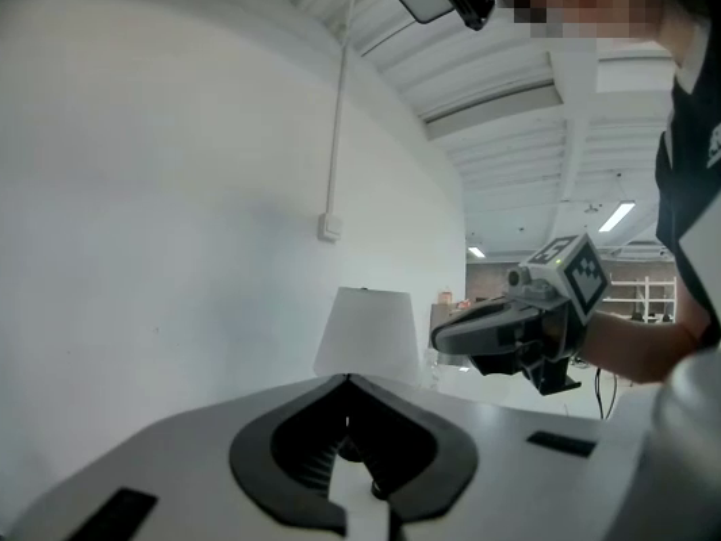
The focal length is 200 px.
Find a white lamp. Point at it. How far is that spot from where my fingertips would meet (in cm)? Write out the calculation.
Where the fingertips would meet: at (358, 369), depth ≈ 11.0 cm
White lamp: at (369, 336), depth ≈ 32.8 cm
Forward = object depth − fingertip depth = 32.8 − 11.0 = 21.8 cm
Right of the fingertips ≈ 3.4 cm
Down from the fingertips ≈ 4.6 cm
Distance = √(forward² + right² + down²) = √(21.8² + 3.4² + 4.6²) = 22.5 cm
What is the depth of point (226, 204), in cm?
53.6
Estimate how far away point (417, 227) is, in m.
1.305
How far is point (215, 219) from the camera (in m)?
0.517
